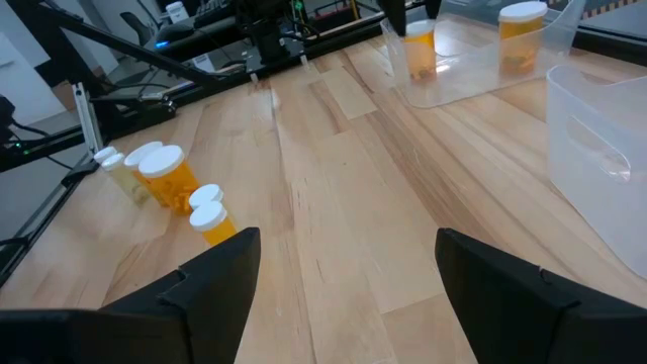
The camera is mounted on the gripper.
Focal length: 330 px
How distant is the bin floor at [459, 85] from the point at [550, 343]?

0.354 meters.

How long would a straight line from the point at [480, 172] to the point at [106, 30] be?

0.662 meters.

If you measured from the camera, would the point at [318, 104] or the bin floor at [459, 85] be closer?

The bin floor at [459, 85].

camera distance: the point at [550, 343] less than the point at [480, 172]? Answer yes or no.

Yes.

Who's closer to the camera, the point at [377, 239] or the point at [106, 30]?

The point at [377, 239].

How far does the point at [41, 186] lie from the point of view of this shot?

0.556 meters.

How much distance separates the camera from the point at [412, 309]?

0.205 meters.

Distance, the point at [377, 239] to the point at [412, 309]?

0.065 meters.

